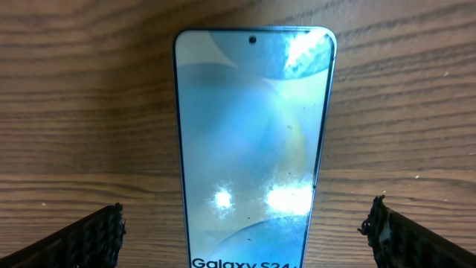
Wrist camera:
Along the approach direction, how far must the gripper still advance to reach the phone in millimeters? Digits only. 40
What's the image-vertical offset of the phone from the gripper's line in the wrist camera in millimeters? 18 up
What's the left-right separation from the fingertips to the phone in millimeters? 6 right
